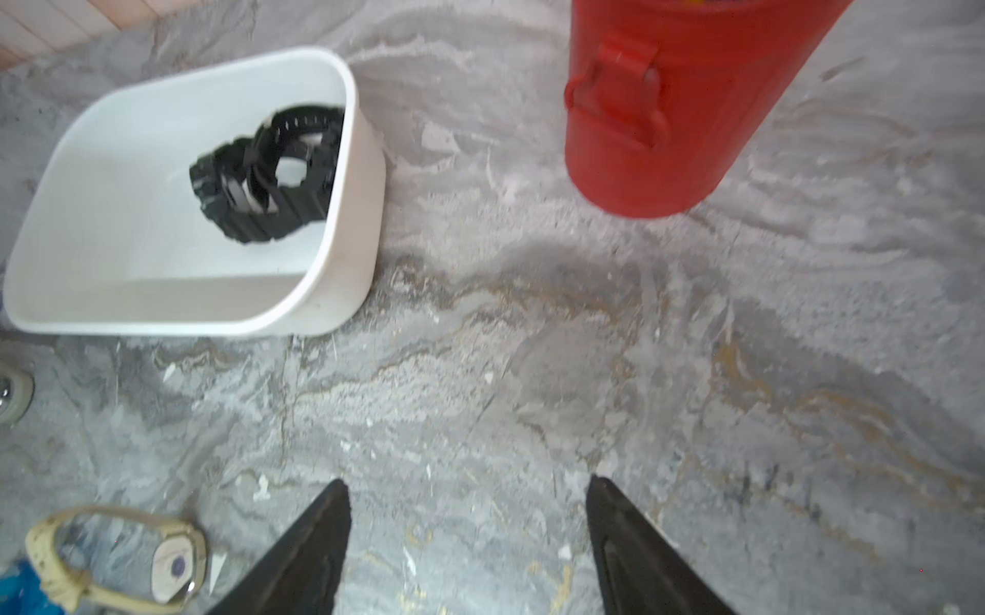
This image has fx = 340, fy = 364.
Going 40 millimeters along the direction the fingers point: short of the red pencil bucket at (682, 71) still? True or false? True.
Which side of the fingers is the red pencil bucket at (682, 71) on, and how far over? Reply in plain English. Just about 67 millimeters right.
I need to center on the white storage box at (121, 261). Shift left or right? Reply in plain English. Looks like left.
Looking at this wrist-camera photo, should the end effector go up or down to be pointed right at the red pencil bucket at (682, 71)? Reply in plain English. It has to go up to point at the red pencil bucket at (682, 71).
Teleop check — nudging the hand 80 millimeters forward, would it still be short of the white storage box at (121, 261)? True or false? True.
